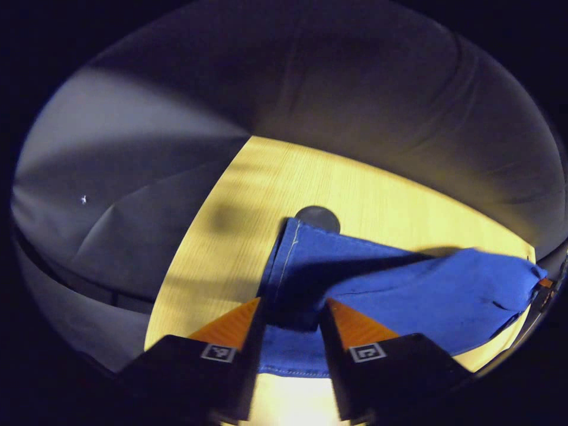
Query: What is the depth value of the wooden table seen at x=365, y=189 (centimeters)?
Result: 34.5 centimeters
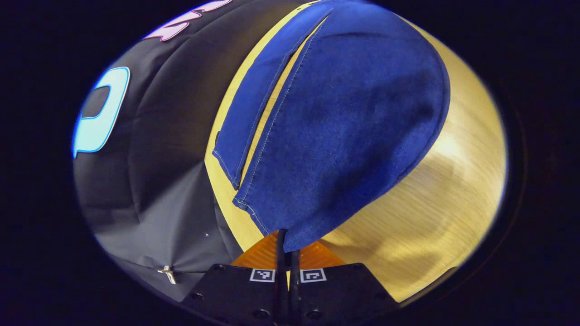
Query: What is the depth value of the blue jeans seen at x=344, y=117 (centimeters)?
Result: 10.9 centimeters
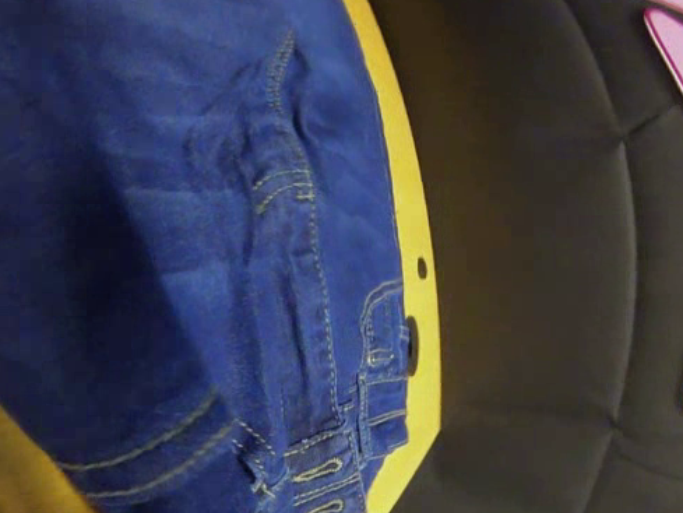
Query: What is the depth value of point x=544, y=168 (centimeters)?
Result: 43.7 centimeters
